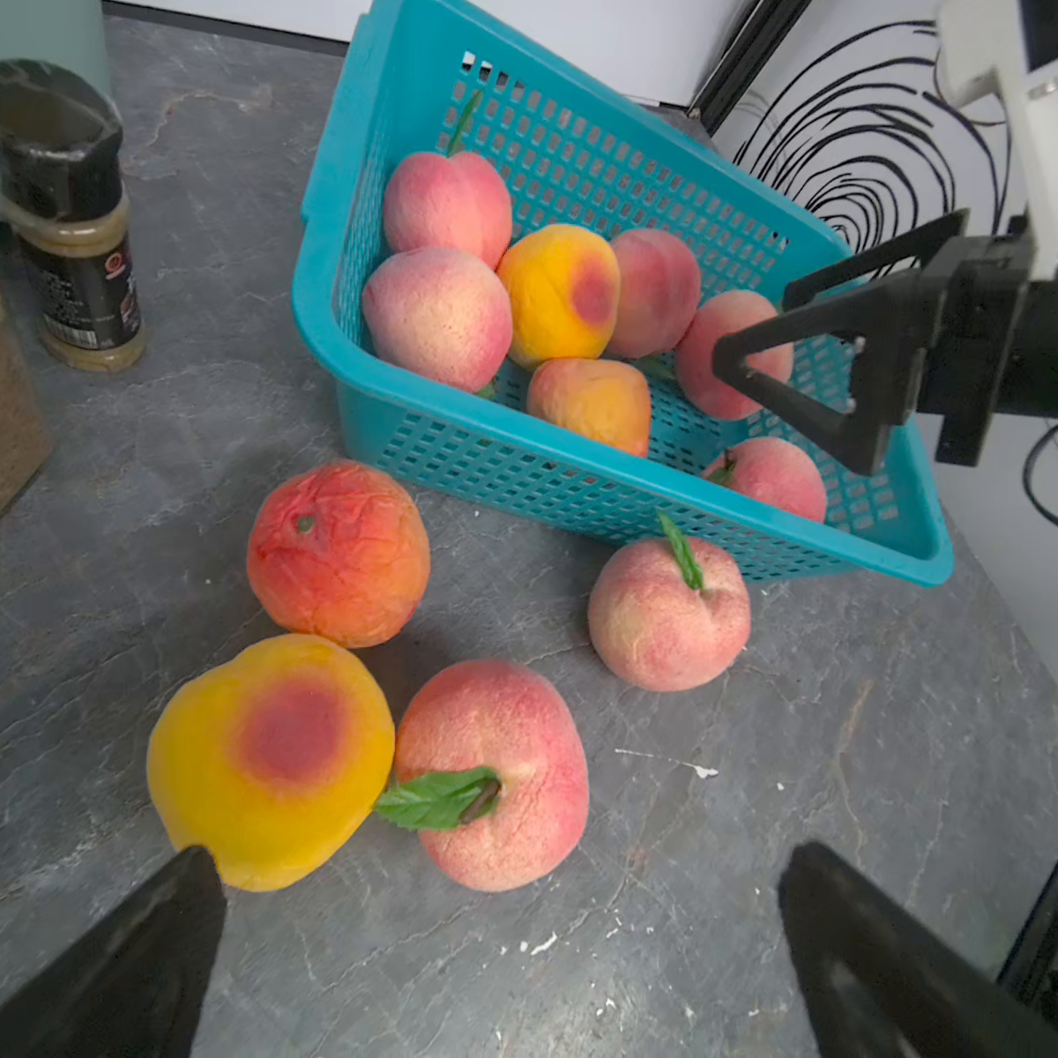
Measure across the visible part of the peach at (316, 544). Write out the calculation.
True size ≈ 6.9 cm
Endpoints: (253, 526), (428, 577)
Apparent size = sqrt((428 - 253)^2 + (577 - 526)^2) = 182 px
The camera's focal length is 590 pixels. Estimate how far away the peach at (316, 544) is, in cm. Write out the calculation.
Distance = focal length * true size / apparent size = 590 * 6.9 / 182 = 22.4 cm
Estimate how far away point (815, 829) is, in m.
0.344
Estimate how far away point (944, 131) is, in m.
0.546
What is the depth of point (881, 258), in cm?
28.4
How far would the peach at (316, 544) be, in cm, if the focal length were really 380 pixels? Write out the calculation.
Distance = focal length * true size / apparent size = 380 * 6.9 / 182 = 14.4 cm
